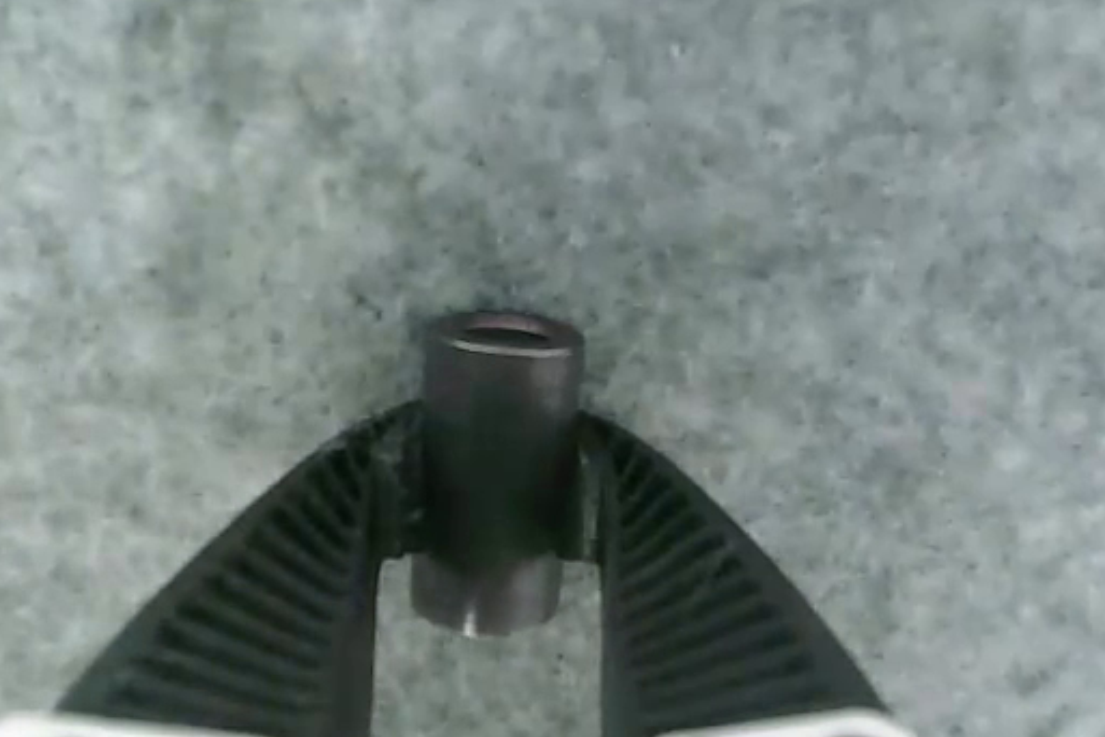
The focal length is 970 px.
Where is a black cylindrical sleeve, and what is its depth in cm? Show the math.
Pixel: (498, 386)
Opposite edges: (492, 635), (507, 310)
Size in the image = √((507 − 492)² + (635 − 310)²) = 325 px
Real size ≈ 3.7 cm
Depth = focal length × real size / size in the image = 970 × 3.7 / 325 = 11.0 cm
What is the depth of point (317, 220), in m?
0.11
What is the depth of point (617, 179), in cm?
11.4
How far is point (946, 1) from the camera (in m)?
0.11
